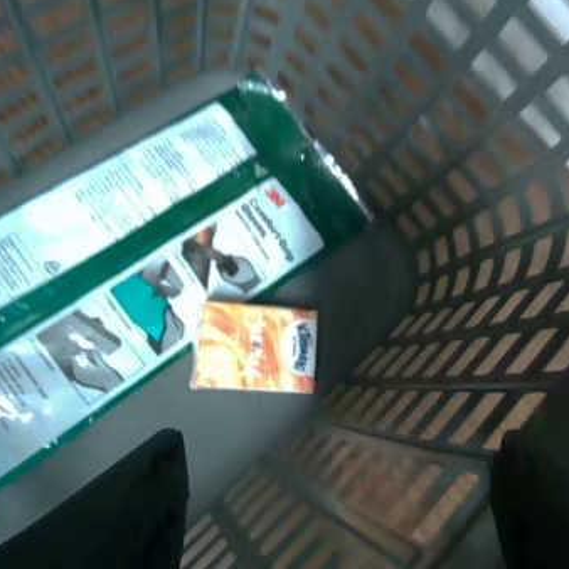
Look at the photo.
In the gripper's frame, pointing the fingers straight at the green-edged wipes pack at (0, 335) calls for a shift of 19.0cm to the left and 9.9cm down.
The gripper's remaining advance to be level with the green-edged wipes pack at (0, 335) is 18.9cm.
